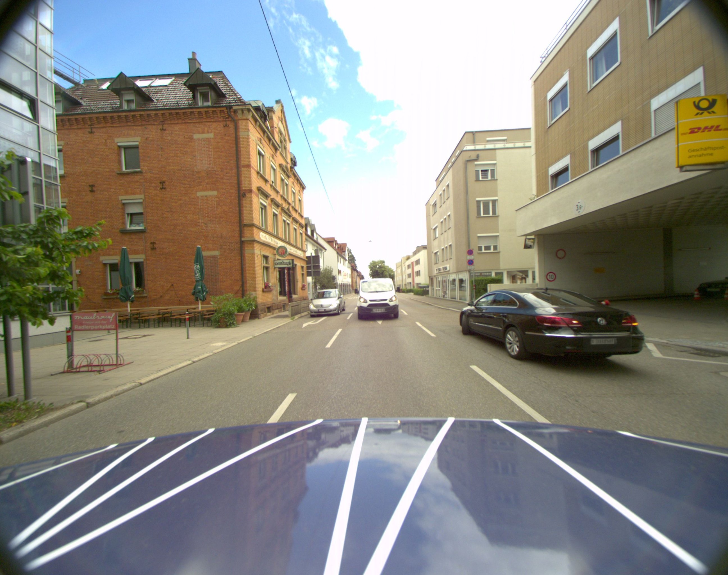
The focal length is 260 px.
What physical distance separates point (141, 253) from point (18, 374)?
510 inches

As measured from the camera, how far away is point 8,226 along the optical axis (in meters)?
3.74

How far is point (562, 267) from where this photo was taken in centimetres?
1457

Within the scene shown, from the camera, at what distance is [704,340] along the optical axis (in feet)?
20.7

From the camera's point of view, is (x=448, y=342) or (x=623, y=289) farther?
(x=623, y=289)

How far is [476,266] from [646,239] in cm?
905

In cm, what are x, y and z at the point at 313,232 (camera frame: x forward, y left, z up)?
(4041, 827, 912)

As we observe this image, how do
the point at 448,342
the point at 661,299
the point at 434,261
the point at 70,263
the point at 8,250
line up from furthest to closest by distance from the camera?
the point at 434,261
the point at 661,299
the point at 448,342
the point at 70,263
the point at 8,250

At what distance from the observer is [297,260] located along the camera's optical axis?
866 inches

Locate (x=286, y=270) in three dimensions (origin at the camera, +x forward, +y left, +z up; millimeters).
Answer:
(19521, 6040, 1530)

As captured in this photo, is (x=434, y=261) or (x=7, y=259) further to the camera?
(x=434, y=261)

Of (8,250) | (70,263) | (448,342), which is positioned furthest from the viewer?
(448,342)

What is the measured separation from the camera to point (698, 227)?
1398cm

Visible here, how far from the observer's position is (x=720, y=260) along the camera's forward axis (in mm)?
14373

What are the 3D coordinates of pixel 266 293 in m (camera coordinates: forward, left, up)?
(15.29, 5.89, -0.18)

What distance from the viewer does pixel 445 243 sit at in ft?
82.4

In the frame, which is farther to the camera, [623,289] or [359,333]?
[623,289]

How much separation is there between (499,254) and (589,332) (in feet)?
56.0

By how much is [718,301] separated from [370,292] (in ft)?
54.0

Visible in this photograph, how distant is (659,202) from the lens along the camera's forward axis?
8.57 meters

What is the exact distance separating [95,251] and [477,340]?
8.66 m

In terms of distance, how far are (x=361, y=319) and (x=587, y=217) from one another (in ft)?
33.7

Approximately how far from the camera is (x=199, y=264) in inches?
471
